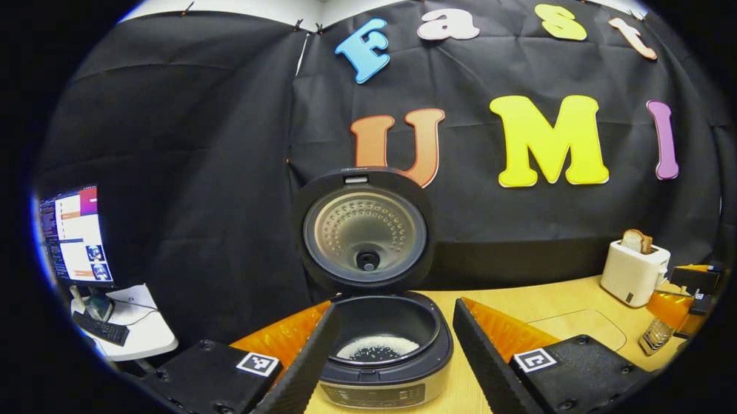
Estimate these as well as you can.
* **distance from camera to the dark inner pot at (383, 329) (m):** 0.36
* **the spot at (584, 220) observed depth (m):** 0.44
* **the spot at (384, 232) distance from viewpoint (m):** 0.38
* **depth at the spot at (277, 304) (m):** 0.80
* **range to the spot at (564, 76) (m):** 0.39
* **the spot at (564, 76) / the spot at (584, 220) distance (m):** 0.48
